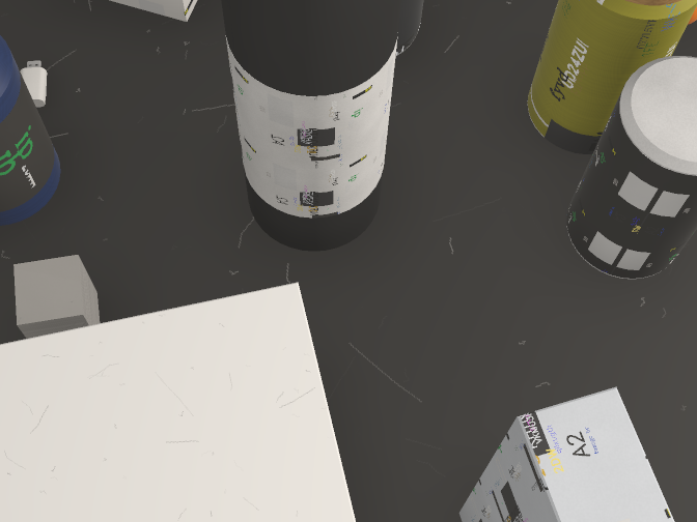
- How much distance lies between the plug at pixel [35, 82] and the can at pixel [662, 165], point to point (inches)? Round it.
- 14 inches
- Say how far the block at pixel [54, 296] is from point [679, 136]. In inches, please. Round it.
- 12 inches
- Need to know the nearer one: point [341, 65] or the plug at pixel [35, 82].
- Point [341, 65]
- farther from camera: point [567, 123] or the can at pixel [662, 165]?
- Point [567, 123]
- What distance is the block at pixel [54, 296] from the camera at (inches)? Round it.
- 20 inches
